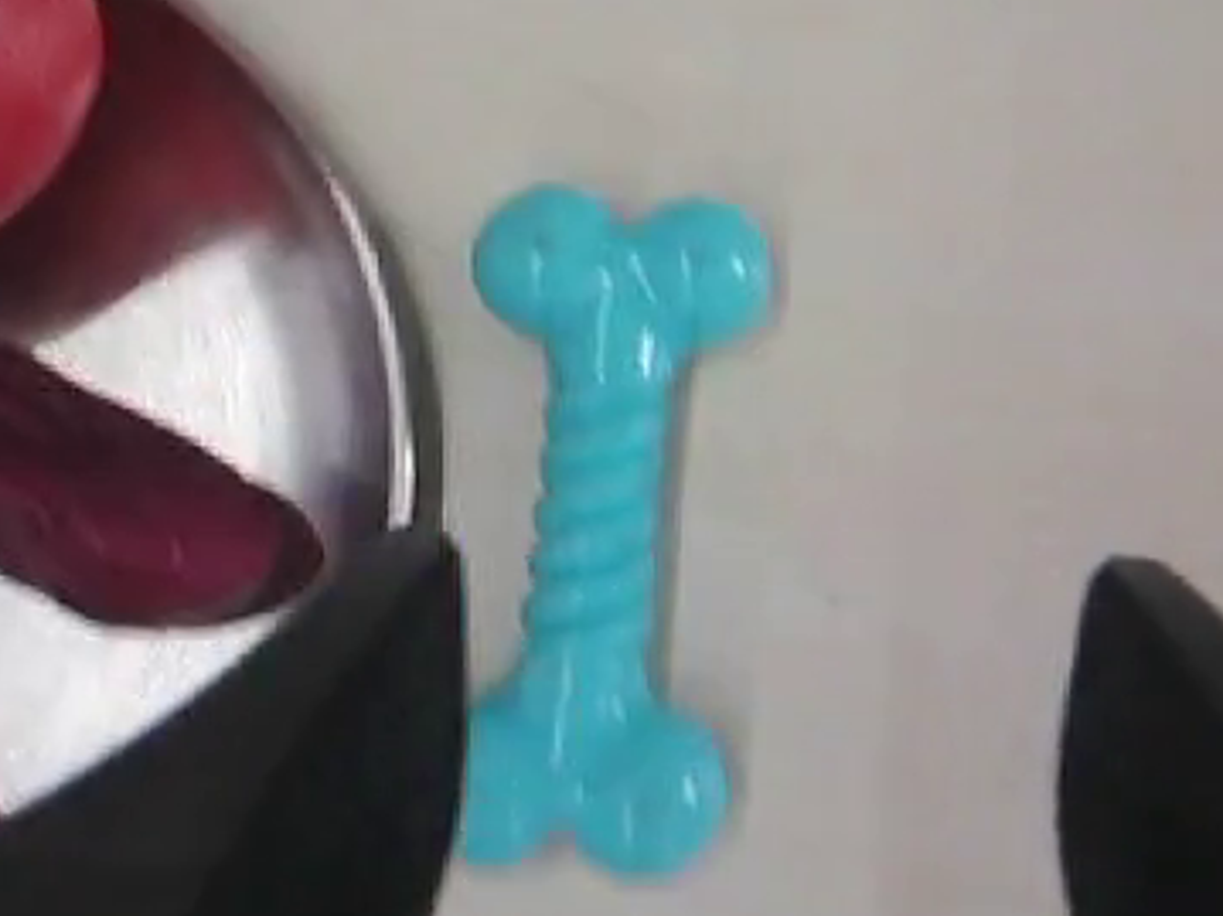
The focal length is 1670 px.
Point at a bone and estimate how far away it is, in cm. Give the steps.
Position in the image: (601, 529)
Endpoints: (573, 850), (627, 219)
Apparent size = √((627 - 573)² + (850 - 219)²) = 633 px
Real size ≈ 11.9 cm
Depth = focal length · real size / apparent size = 1670 · 11.9 / 633 = 31.4 cm
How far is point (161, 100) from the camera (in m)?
0.340
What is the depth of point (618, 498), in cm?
31.9
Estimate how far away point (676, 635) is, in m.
0.333
